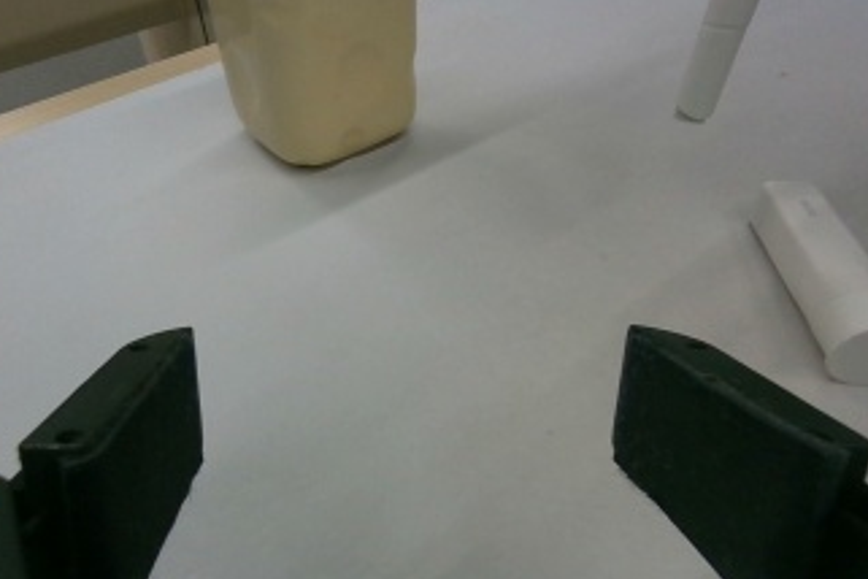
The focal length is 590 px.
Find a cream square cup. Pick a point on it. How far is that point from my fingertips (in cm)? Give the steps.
Where the fingertips would meet: at (409, 358), depth ≈ 11.4 cm
Cream square cup: at (328, 68), depth ≈ 26.7 cm
Ahead = object depth - fingertip depth = 26.7 - 11.4 = 15.3 cm
Right of the fingertips ≈ -2.4 cm
Down from the fingertips ≈ -12.2 cm
Straight-line distance = √(ahead² + right² + down²) = √(15.3² + (-2.4)² + (-12.2)²) = 19.7 cm
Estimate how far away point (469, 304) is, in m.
0.23
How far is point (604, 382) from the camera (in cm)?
20.0
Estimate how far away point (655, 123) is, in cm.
32.0
